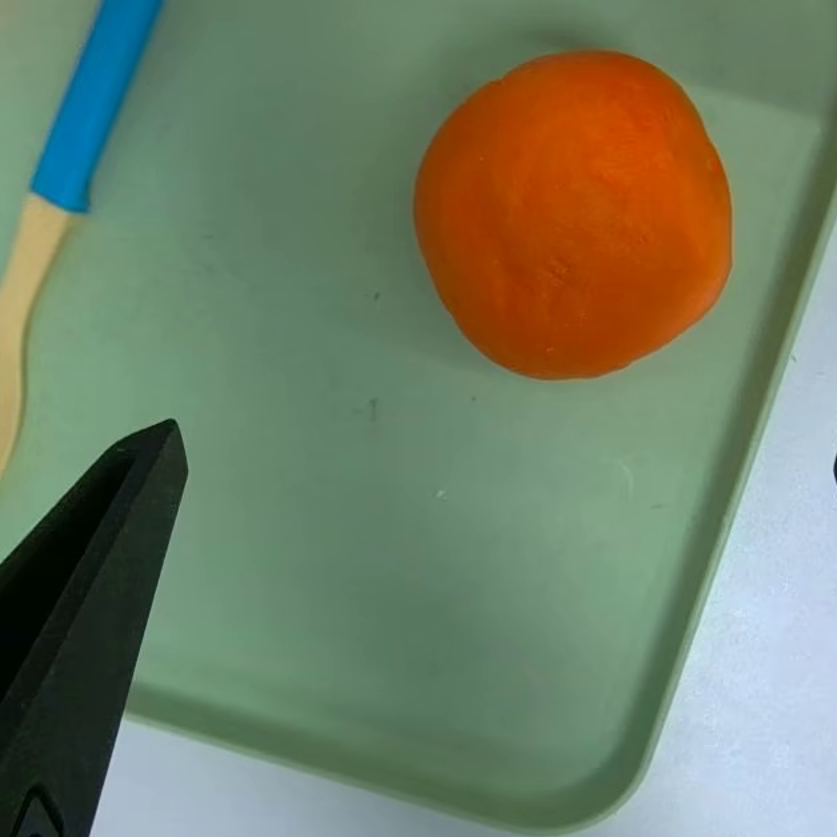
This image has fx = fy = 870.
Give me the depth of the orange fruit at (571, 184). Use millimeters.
around 179 millimeters
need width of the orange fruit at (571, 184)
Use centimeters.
around 6.8 centimeters
